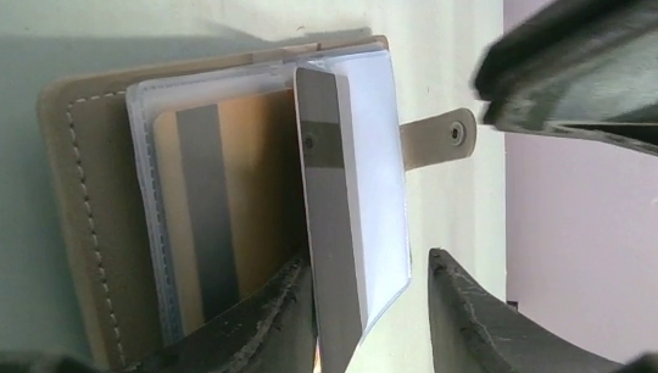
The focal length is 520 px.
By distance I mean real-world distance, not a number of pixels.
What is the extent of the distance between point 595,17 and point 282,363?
0.090 meters

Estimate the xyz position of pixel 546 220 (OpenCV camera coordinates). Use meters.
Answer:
(0.268, 0.041, 0.619)

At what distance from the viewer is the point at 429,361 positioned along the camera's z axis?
0.967ft

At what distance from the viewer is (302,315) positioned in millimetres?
112

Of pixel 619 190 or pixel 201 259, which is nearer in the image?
pixel 201 259

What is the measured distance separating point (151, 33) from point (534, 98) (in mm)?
79

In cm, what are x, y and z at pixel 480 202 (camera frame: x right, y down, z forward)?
(12.8, 1.4, 43.2)

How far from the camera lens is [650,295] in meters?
0.575

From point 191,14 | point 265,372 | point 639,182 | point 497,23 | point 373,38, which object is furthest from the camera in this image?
point 639,182

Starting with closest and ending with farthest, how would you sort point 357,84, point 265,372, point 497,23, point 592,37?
point 265,372
point 592,37
point 357,84
point 497,23

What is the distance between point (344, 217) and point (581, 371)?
0.294 ft

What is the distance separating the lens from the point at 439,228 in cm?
31.3

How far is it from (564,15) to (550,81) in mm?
15

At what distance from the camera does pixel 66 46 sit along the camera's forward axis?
0.309 feet

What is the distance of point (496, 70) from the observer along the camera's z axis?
110 millimetres

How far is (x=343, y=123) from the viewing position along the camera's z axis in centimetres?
15.2

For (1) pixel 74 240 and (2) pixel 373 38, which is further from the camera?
(2) pixel 373 38

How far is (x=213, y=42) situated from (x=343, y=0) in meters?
0.080

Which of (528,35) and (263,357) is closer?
(263,357)

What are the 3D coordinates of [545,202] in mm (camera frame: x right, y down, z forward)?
(265, 20, 618)

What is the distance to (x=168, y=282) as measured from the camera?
0.101m

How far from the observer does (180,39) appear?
0.391 ft
